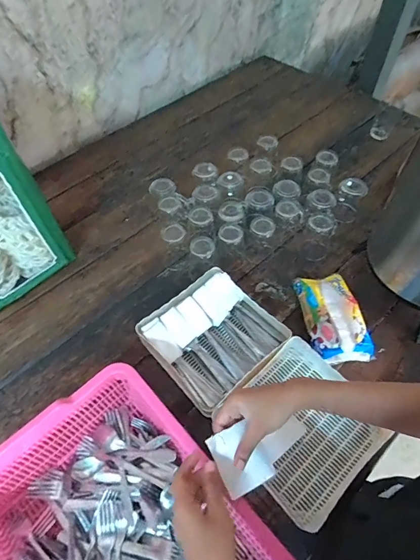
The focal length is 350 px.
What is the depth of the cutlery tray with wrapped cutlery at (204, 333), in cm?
66.7
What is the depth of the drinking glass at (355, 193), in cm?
84.8
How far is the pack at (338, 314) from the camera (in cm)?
68.6
